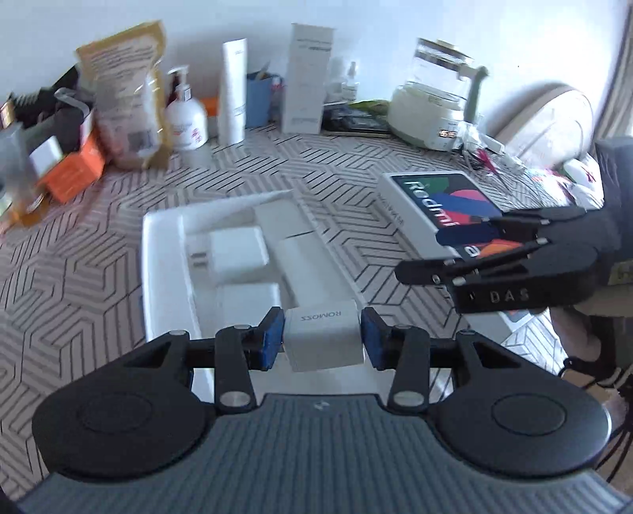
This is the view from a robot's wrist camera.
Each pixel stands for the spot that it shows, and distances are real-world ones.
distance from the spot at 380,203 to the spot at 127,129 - 0.38 m
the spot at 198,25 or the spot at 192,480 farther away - The spot at 198,25
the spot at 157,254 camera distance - 0.24 m
